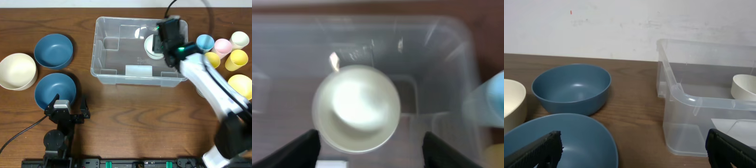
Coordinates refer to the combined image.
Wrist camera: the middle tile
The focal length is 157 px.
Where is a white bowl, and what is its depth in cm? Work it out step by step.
Pixel: (356, 108)
Opposite edges: (325, 140), (388, 78)
Span in pixels = √((388 - 325)² + (140 - 78)²) = 88 px
True span ≈ 11.7 cm
Depth = focal length · true span / span in pixels = 157 · 11.7 / 88 = 20.9 cm
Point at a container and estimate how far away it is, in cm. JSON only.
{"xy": [274, 57], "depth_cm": 23.0}
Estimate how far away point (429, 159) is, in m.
0.09
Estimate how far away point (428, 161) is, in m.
0.09
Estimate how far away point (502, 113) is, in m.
0.19
